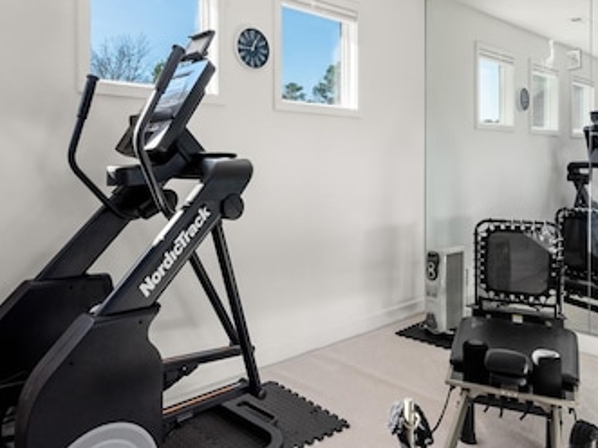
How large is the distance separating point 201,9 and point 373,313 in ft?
8.98

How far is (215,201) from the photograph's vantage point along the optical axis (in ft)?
6.74

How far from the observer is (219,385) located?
3.16 meters

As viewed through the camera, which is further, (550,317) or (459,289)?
(459,289)

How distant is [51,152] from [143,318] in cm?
117

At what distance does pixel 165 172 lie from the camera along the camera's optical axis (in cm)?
211

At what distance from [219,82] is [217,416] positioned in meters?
1.95

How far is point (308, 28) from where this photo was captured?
3.69 m

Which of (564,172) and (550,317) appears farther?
(564,172)

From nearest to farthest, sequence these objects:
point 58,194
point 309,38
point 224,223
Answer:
point 58,194 → point 224,223 → point 309,38

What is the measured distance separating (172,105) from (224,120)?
1084mm

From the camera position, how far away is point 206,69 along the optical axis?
203 cm

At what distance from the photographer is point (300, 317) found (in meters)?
3.67

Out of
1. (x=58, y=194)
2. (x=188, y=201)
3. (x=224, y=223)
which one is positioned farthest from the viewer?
(x=224, y=223)

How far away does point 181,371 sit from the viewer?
91.7 inches

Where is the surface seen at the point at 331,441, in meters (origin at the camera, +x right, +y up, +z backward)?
(0.16, -1.06, -2.56)

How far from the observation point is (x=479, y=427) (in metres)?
2.74

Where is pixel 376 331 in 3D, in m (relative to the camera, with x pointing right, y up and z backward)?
(0.63, -0.86, -4.17)

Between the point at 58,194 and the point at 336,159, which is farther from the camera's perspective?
the point at 336,159

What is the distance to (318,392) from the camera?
121 inches

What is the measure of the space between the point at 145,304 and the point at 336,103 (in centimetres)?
262

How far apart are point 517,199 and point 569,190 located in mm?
459

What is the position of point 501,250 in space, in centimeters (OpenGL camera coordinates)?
(127, -15, -314)
